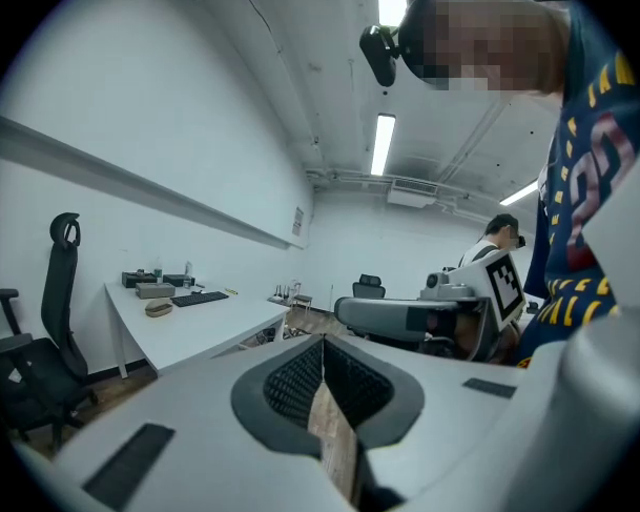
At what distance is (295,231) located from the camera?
312.8 cm

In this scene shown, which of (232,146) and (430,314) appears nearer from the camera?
(430,314)

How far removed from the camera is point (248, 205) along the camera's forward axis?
1.732 m

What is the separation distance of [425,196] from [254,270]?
10.877 ft

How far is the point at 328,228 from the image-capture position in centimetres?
369.6

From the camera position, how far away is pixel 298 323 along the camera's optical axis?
2.631m

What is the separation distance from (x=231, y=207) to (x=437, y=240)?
3.919m

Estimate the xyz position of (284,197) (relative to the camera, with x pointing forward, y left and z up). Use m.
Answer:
(2.478, 0.583, 0.962)

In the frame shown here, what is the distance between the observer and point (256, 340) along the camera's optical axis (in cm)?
177.8

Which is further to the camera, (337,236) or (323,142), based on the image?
(337,236)

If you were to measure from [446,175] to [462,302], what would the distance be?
3623mm

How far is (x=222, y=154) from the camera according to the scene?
121.6 cm

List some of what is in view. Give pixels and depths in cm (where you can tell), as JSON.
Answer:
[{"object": "flat black keyboard", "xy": [199, 300], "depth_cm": 88.1}, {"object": "tan oval glasses case", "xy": [159, 309]}]

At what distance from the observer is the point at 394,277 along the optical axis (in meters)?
3.255

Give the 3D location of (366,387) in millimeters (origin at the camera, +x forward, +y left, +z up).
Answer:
(66, -24, -68)

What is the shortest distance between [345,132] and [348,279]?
9.227 ft

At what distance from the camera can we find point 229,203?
4.763 ft

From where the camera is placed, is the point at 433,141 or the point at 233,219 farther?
the point at 433,141
